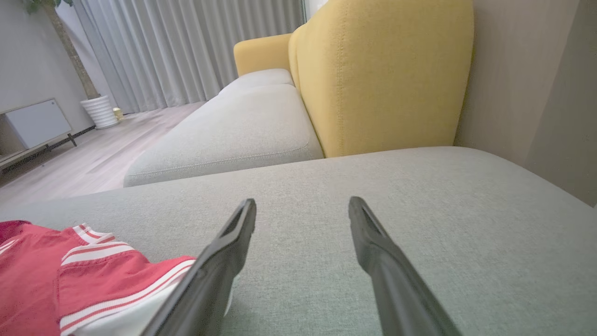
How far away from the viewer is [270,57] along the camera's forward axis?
8.346 ft

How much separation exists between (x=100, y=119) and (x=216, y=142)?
128.22 inches

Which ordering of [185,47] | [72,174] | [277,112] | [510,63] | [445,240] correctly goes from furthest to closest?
[185,47] → [72,174] → [277,112] → [510,63] → [445,240]

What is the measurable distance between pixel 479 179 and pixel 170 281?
1.272ft

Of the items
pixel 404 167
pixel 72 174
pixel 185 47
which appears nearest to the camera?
pixel 404 167

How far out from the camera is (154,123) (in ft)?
8.845

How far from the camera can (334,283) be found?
7.98 inches

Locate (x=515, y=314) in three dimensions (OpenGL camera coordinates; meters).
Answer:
(0.163, -0.096, -0.164)

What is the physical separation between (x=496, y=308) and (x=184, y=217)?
0.341 meters

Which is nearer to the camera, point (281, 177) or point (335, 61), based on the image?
point (281, 177)

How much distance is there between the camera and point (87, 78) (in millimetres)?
2712

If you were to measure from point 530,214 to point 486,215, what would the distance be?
49 mm

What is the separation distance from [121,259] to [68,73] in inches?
151.41

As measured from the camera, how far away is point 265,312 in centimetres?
18.9

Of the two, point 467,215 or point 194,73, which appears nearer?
point 467,215

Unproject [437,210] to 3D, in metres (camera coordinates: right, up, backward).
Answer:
(0.162, -0.028, -0.267)

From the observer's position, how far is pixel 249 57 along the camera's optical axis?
2.555 m

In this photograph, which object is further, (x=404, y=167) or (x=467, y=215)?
(x=404, y=167)

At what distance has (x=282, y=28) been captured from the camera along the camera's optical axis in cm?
317.8

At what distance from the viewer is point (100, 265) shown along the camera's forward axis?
0.643ft

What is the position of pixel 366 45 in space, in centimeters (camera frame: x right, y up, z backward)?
(12.9, 27.1, -43.6)

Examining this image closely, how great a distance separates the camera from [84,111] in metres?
2.799

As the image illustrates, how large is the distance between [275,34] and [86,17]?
2.536m
